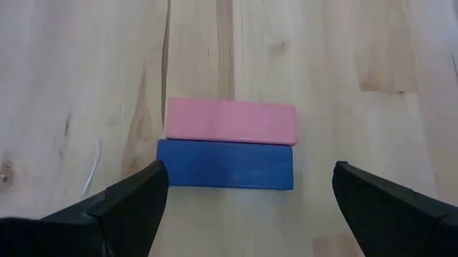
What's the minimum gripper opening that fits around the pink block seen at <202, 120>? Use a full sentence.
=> Side to side, the width of the pink block seen at <202, 120> is about 2.3 centimeters.
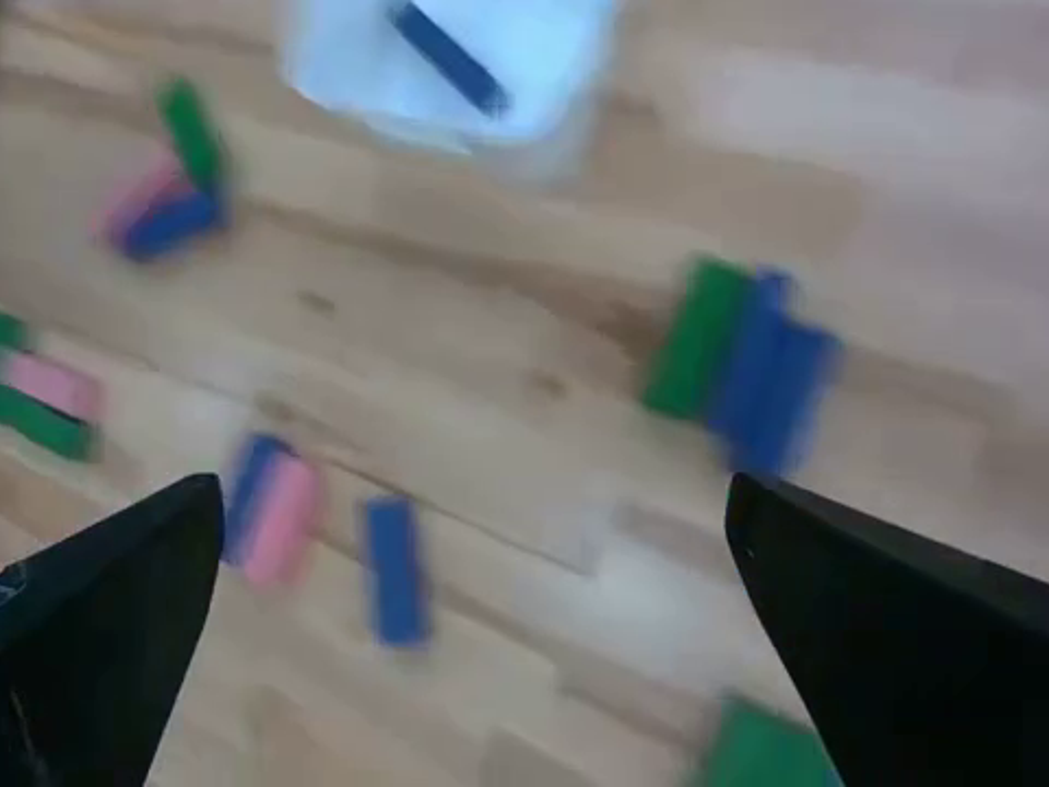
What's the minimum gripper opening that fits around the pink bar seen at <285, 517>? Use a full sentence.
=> Side to side, the width of the pink bar seen at <285, 517> is about 3.3 centimeters.
